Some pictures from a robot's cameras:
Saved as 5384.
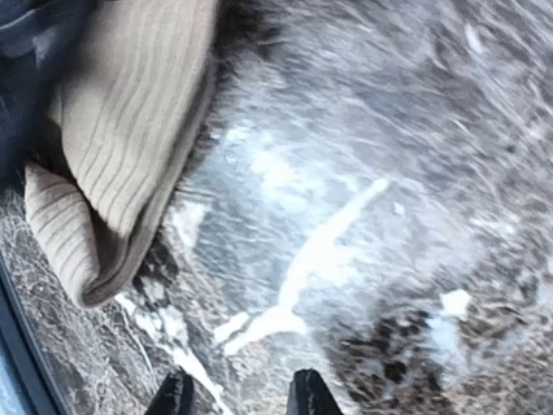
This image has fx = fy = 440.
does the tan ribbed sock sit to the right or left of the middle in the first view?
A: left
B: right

A: left

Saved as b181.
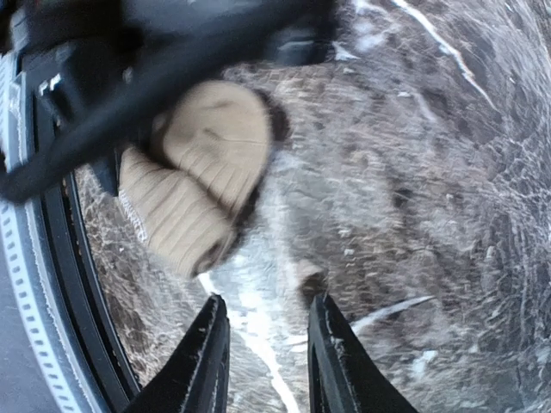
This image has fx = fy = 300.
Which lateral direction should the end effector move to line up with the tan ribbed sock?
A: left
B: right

A: left

